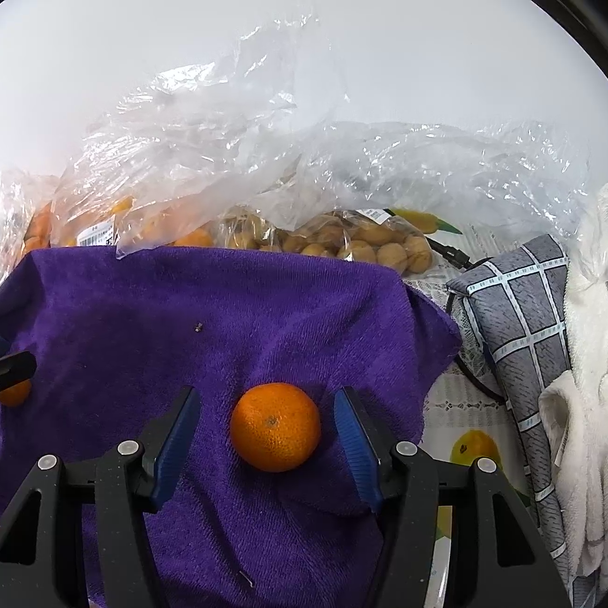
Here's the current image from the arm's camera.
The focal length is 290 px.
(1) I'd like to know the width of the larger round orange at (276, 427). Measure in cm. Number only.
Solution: 3.9
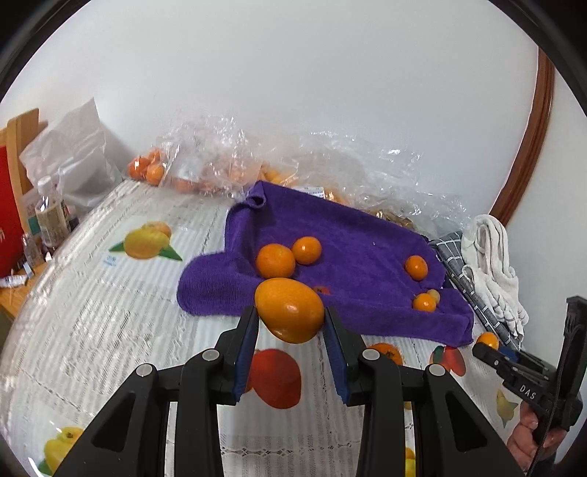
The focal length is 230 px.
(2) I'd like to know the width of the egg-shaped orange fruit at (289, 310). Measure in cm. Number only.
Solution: 3.1
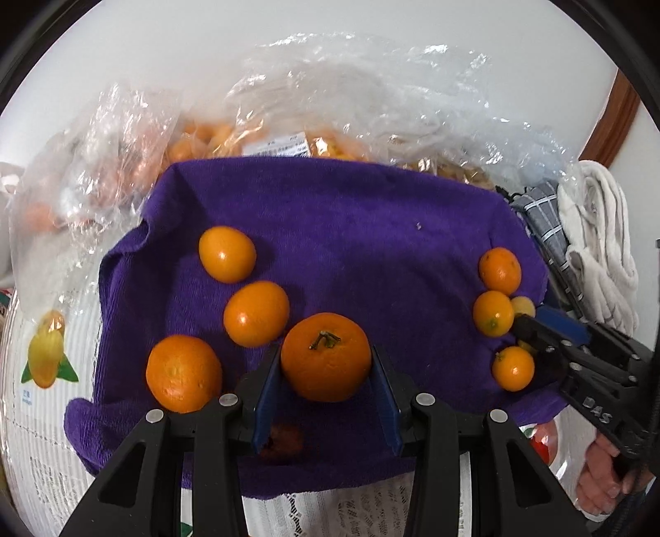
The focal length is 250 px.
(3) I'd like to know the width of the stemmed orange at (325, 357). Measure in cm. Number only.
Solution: 3.9
